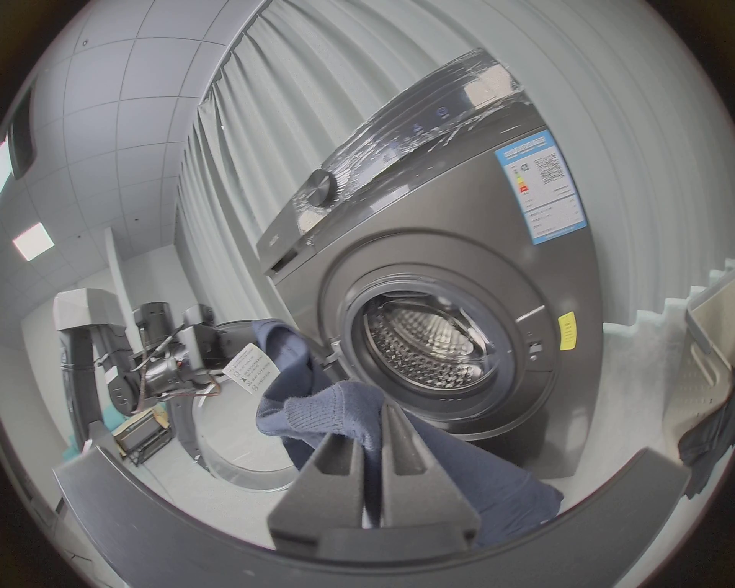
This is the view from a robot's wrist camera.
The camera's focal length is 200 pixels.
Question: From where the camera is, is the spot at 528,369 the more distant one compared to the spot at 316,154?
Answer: Nope

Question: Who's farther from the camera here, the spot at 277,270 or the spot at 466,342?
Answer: The spot at 466,342

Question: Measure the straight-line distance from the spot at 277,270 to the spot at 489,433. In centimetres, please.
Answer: 60.8cm

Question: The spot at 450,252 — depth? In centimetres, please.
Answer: 25.0cm

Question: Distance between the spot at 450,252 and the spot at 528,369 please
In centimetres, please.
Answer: 21.6cm

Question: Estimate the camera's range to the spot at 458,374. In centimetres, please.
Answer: 58.1cm

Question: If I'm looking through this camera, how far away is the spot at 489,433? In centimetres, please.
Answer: 31.8cm

